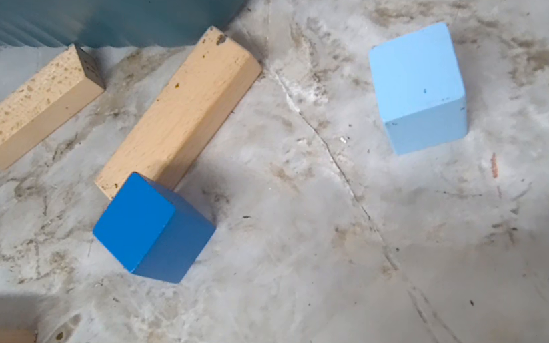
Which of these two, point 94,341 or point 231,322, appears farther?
point 94,341

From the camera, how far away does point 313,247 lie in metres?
0.18

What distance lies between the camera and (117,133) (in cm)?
24.7

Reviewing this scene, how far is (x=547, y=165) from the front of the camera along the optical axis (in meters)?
0.15

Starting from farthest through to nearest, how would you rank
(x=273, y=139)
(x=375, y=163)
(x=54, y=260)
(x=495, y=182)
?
1. (x=54, y=260)
2. (x=273, y=139)
3. (x=375, y=163)
4. (x=495, y=182)

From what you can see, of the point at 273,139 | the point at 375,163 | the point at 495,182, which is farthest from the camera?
the point at 273,139

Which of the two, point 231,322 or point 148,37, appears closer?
point 231,322

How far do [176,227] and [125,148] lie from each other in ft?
0.18

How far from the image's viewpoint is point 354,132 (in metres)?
0.19

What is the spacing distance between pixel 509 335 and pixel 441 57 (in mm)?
92

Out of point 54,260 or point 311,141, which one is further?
point 54,260

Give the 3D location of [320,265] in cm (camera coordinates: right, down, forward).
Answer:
(1.9, 3.6, 17.7)

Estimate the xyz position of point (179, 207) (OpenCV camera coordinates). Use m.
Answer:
(-0.036, 0.014, 0.185)

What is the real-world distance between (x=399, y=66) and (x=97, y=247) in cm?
16.2

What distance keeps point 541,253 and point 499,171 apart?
1.25 inches

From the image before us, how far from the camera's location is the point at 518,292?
0.473 ft

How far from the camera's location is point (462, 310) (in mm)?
150

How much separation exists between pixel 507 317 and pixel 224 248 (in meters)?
0.12

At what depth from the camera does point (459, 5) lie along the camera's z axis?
0.622 feet

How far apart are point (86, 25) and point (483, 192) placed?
0.20 meters

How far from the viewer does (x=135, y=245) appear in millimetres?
181

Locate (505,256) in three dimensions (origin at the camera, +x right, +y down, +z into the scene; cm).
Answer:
(8.3, 2.8, 15.0)

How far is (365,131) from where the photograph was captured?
189 mm
